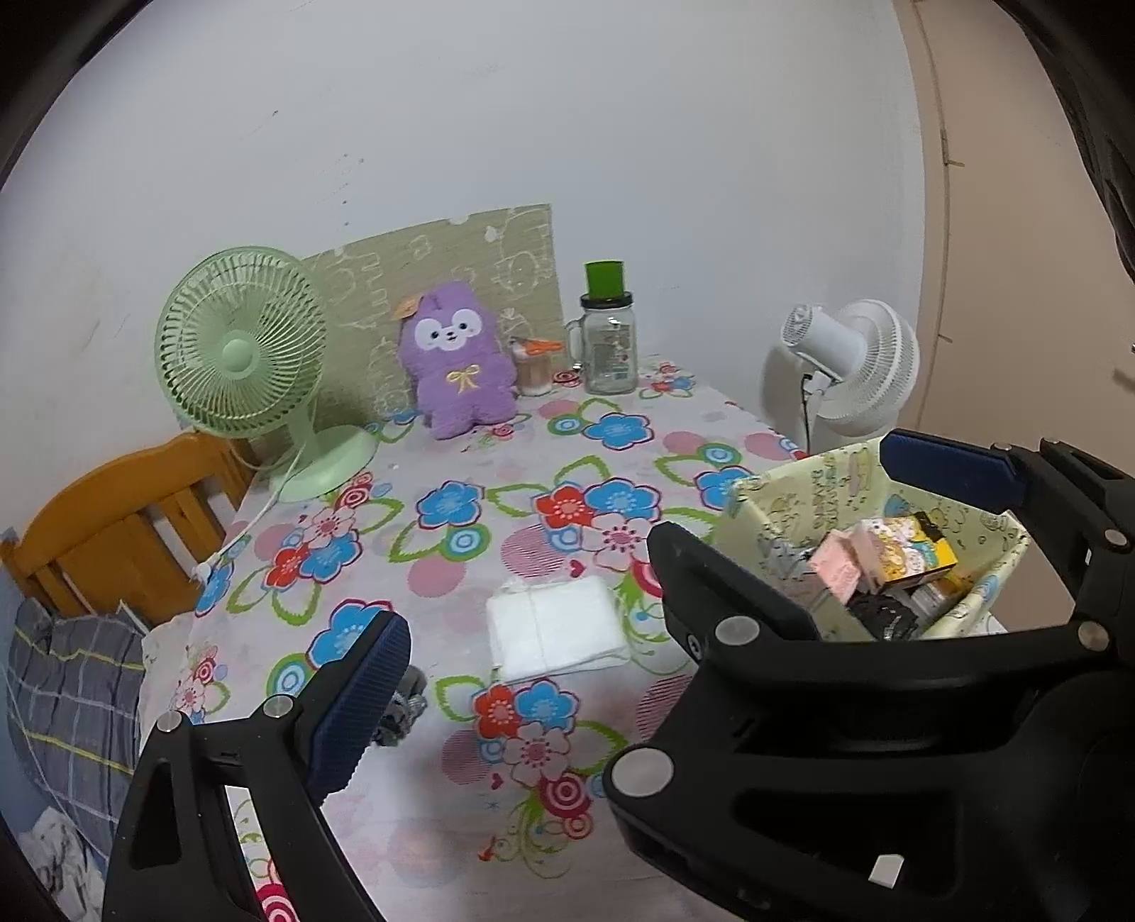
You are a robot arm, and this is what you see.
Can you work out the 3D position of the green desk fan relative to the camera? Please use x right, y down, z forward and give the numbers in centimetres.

[-32.9, -16.7, 31.9]

